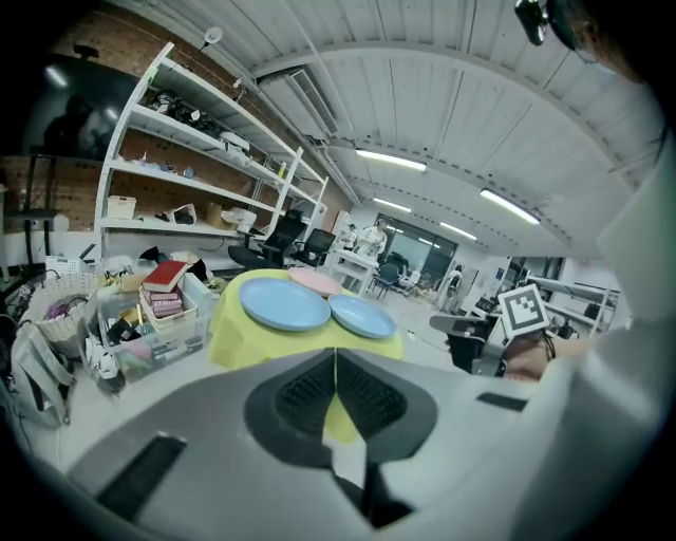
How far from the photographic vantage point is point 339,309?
53.9 centimetres

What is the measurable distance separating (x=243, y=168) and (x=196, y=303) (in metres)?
1.982

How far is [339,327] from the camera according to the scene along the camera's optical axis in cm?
43.1

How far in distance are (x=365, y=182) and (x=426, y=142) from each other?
272.1cm

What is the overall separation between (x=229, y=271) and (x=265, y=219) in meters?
1.188

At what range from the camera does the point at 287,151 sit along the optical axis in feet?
5.967

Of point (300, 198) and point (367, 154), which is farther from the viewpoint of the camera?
point (300, 198)

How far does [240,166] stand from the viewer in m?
1.742

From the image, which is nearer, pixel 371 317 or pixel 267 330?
pixel 267 330

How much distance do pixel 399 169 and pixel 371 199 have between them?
243.0 cm

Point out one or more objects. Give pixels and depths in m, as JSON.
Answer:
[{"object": "blue plates", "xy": [283, 305], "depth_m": 0.418}]

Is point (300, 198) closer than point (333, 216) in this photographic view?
Yes

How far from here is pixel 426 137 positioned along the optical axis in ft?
5.911

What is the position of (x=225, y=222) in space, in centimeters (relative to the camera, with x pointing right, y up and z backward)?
(-120.6, 54.0, -152.2)

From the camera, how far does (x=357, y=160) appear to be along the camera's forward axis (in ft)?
11.118

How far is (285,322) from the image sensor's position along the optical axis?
35.4 cm

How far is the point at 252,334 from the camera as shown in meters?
0.281

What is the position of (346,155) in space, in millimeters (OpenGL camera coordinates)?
(287, 2762, -3324)
